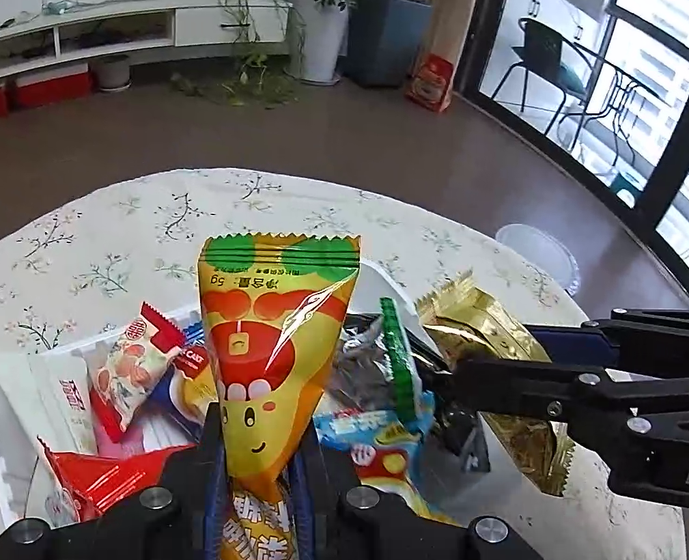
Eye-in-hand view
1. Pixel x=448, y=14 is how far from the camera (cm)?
The camera is 217.6 cm from pixel x=448, y=14.
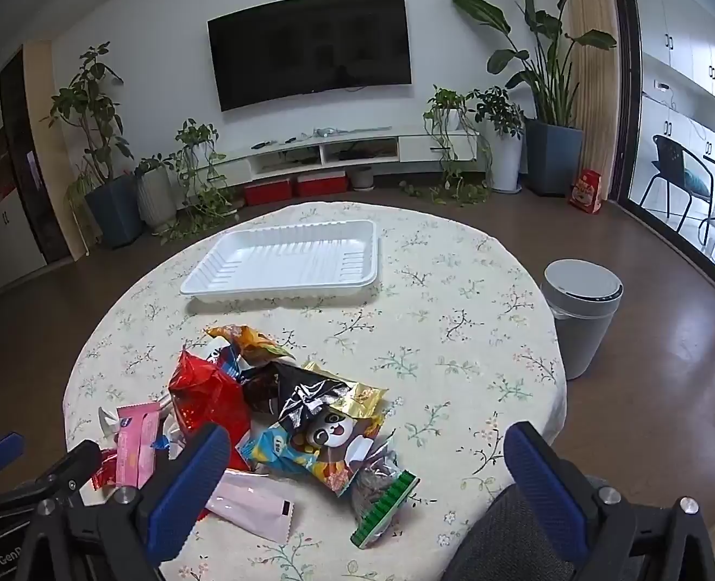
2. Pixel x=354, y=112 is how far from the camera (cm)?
The camera is 224.3 cm from pixel x=354, y=112.
